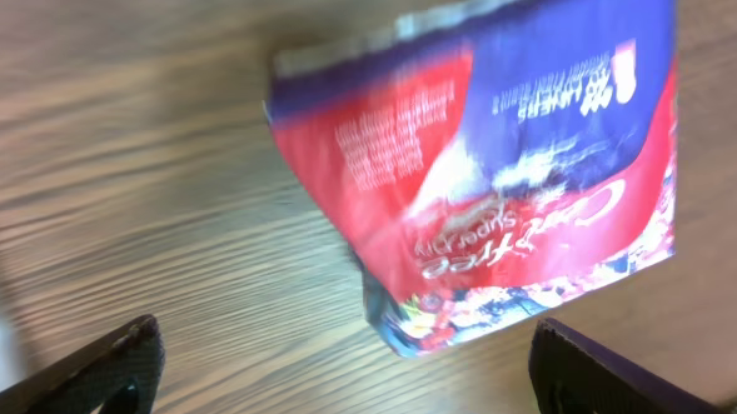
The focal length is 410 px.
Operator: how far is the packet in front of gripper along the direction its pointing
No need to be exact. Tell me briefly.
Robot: Roughly 2 in.
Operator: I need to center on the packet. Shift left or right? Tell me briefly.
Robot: Right, I think.
